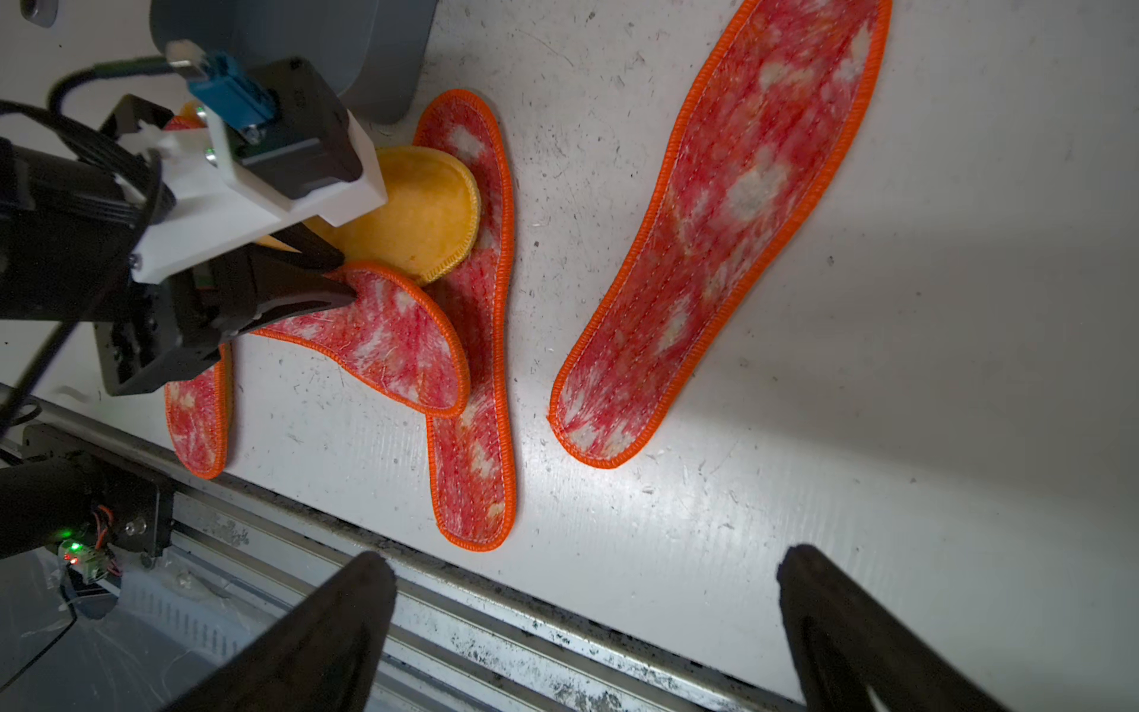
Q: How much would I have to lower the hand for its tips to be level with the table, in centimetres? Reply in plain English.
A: The tips are 11.4 cm up.
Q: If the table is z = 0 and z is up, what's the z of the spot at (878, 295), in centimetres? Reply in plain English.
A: Its height is 0.0 cm.
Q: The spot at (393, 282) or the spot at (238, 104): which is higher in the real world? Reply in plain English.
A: The spot at (238, 104) is higher.
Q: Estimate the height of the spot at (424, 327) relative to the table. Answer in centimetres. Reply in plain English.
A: Its height is 1.6 cm.
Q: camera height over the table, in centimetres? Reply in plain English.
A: The camera is at 20.4 cm.
